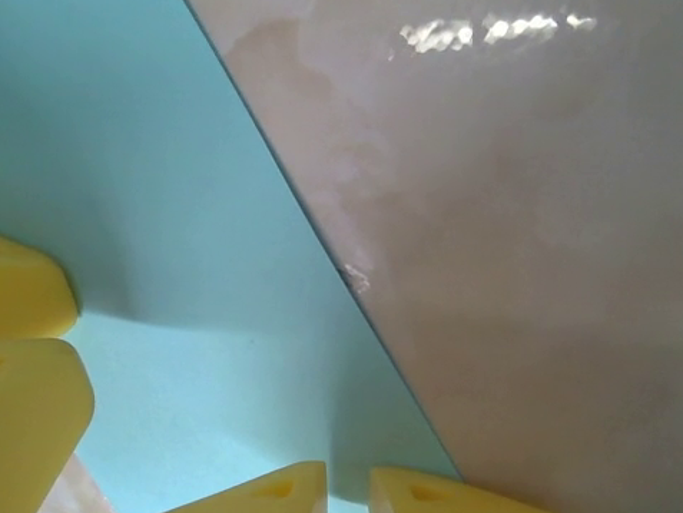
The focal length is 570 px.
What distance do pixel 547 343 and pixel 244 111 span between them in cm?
4.7

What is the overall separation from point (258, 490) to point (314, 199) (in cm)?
4.1

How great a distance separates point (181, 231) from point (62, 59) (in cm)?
3.1

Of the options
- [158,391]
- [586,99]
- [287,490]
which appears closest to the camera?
[586,99]

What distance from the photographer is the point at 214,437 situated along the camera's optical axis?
0.10 m

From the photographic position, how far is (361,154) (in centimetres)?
6.7

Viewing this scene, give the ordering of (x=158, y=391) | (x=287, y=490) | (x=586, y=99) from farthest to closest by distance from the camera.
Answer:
(x=158, y=391)
(x=287, y=490)
(x=586, y=99)

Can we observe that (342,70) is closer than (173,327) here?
Yes

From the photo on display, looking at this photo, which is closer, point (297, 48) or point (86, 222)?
point (297, 48)

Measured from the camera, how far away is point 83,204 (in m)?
0.10

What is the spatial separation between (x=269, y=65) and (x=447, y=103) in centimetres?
2.3

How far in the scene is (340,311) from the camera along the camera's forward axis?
0.08m

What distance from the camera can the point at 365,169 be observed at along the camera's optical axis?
6.8cm

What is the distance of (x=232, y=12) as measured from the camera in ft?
0.22

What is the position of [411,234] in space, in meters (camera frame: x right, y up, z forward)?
(0.008, 0.003, 0.068)

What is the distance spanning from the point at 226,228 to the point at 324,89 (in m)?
0.03

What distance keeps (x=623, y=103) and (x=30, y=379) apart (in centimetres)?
8.3

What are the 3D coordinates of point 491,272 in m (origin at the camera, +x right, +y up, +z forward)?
(0.017, -0.002, 0.065)

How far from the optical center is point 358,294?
0.07m

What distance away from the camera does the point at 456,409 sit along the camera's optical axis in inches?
2.94

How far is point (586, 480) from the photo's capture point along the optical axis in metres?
0.07

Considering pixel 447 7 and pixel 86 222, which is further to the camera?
pixel 86 222

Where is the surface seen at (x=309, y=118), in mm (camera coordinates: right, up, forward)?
(-4, 17, 69)
